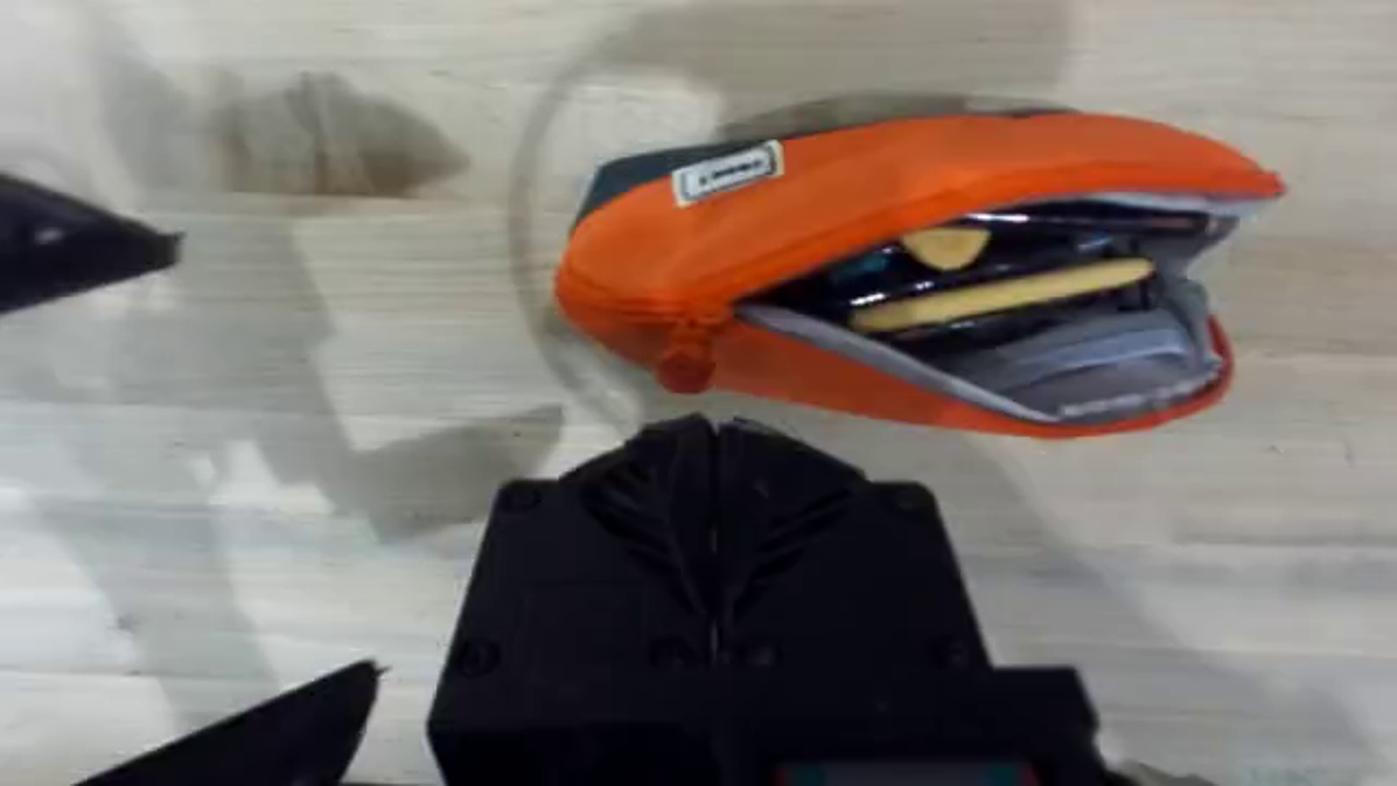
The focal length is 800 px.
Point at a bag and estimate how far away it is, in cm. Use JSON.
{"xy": [730, 228], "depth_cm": 24.2}
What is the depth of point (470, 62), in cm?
29.9
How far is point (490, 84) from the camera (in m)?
0.301
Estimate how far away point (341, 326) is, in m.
0.329
